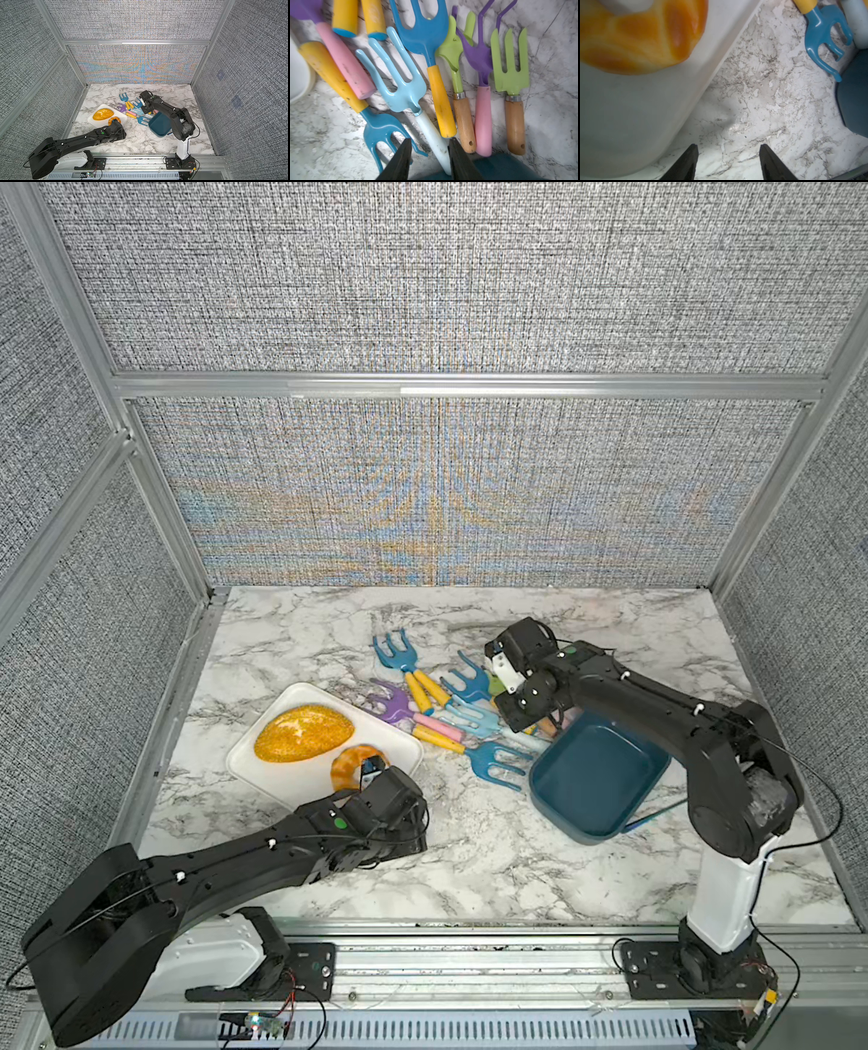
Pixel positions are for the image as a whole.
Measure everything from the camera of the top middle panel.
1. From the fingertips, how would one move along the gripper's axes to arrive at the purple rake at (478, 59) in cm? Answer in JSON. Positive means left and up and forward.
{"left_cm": -7.2, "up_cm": 5.5, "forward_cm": 9.3}
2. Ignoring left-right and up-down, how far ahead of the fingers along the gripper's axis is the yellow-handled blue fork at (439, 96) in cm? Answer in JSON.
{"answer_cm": 6.3}
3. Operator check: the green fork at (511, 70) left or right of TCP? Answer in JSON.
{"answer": "right"}
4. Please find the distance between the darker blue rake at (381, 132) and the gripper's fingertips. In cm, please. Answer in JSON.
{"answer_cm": 9.7}
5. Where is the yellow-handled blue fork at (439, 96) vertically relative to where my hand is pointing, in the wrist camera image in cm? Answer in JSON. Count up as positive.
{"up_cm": 1.1}
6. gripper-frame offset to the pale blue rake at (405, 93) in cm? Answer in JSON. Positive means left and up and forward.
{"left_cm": 3.9, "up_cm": 1.2, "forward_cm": 6.9}
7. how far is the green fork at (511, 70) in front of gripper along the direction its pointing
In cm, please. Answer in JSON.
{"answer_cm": 9.4}
